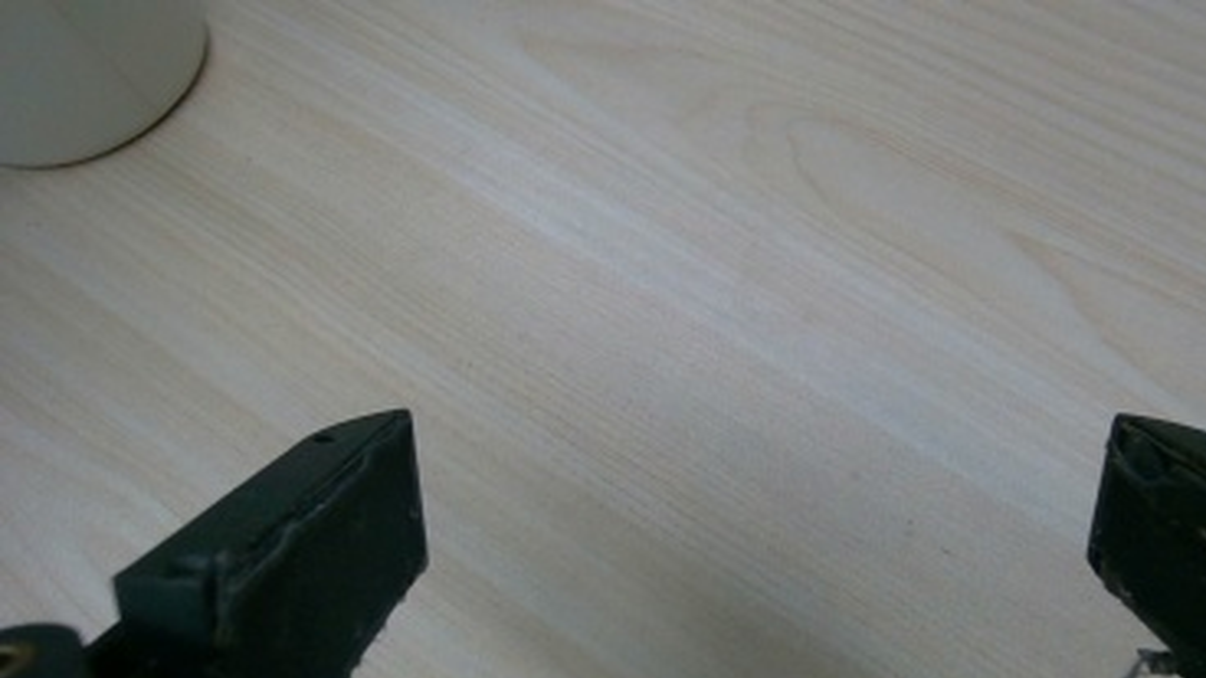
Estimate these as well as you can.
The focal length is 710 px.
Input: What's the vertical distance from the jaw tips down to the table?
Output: 5.8 cm
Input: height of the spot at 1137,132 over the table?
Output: 0.0 cm
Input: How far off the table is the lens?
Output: 16.6 cm
